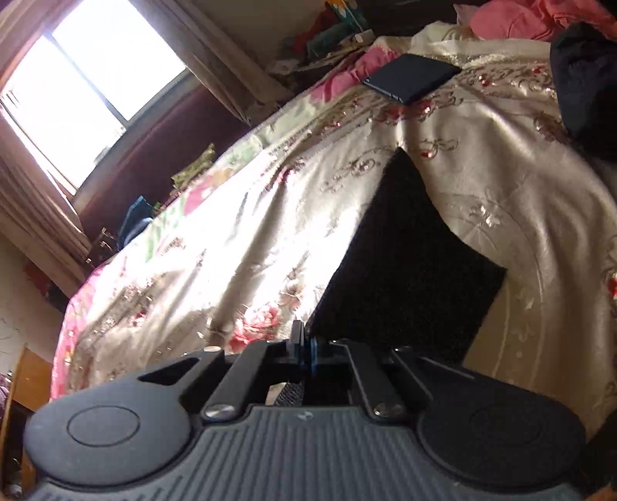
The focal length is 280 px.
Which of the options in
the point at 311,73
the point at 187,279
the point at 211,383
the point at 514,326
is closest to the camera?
the point at 211,383

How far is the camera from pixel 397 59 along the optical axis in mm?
583

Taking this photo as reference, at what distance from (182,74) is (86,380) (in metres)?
1.919

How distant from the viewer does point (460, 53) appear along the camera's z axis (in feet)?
1.397

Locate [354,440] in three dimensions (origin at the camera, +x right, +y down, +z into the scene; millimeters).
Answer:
(10, 34, 46)

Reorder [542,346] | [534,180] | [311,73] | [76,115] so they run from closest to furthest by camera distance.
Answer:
[542,346] < [534,180] < [311,73] < [76,115]

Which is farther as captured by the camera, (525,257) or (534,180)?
(534,180)

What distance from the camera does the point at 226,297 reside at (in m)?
0.359

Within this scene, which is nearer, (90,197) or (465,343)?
(465,343)

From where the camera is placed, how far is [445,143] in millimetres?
308

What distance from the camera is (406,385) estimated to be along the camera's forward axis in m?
0.068

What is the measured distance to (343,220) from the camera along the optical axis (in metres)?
0.330

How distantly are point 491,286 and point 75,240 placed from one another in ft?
7.609

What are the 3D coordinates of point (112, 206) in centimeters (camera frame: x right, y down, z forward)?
(-134.1, -36.5, 168.3)

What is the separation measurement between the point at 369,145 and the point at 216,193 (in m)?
0.396

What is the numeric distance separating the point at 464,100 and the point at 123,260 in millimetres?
1036

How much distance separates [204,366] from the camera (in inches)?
2.86

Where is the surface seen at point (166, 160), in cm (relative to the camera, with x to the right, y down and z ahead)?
(-90.2, -64.3, 167.7)

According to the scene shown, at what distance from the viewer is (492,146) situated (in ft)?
0.848

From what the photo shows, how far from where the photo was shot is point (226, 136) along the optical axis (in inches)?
66.64

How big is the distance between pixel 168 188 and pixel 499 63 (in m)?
1.842

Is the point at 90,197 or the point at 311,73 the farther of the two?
the point at 90,197

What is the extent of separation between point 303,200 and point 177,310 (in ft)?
0.871
